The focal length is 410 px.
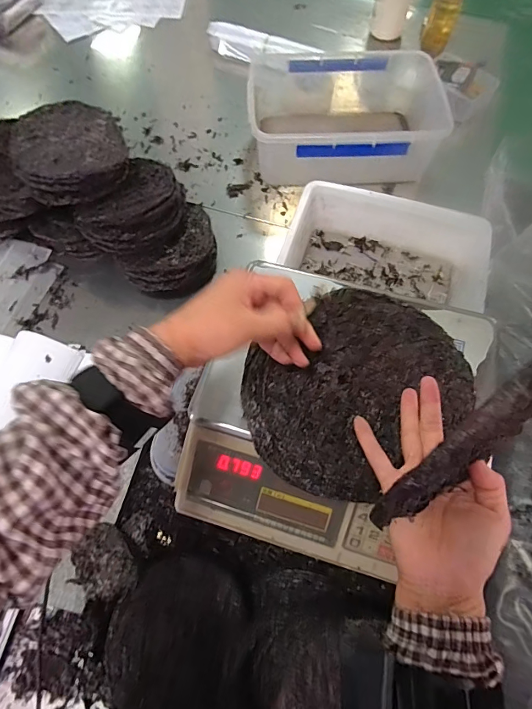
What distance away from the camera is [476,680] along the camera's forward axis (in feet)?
0.896

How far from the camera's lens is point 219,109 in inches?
42.66

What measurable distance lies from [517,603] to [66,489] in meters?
0.514

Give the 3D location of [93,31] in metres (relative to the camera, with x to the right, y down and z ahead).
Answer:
(-0.517, -0.968, 1.231)

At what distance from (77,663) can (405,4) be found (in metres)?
1.643

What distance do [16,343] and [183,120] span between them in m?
0.715

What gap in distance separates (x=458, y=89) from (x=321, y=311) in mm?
963

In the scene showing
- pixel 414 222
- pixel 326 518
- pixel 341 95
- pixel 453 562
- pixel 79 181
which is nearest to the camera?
pixel 453 562

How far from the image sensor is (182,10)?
1.272m

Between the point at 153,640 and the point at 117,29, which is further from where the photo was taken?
the point at 117,29

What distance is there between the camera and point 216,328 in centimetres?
32.3

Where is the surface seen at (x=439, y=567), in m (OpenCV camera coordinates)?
(0.128, 0.157, 0.303)

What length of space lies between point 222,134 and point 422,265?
60.1cm

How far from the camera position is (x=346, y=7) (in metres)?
1.290

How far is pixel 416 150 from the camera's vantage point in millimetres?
908

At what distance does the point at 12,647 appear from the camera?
1.915ft

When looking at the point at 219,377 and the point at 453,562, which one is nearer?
the point at 453,562

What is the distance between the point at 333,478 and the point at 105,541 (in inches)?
16.25

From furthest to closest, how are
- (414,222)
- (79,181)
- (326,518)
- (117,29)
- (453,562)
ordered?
(117,29) > (414,222) > (79,181) > (326,518) > (453,562)

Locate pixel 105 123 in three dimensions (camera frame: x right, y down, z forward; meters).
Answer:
(-0.299, -0.429, 0.766)

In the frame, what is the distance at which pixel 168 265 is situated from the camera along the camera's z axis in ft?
2.583

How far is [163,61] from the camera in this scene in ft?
3.799

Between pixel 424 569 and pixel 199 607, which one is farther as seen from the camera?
pixel 199 607
